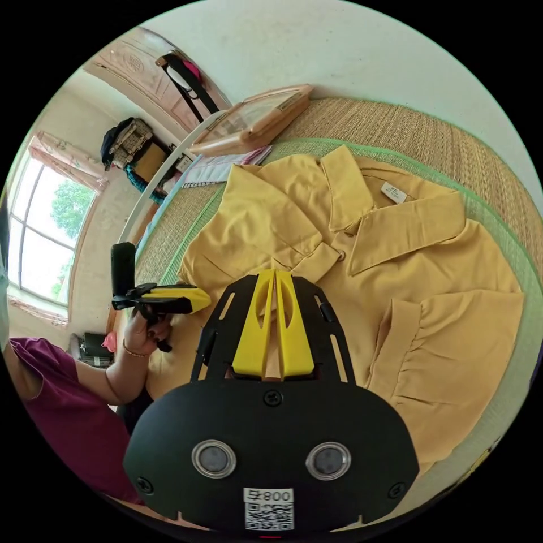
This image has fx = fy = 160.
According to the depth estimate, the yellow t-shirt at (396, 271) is 17 cm from the camera.
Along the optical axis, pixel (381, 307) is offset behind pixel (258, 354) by 11 cm.
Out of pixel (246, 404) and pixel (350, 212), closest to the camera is pixel (246, 404).
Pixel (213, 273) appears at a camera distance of 31 cm.
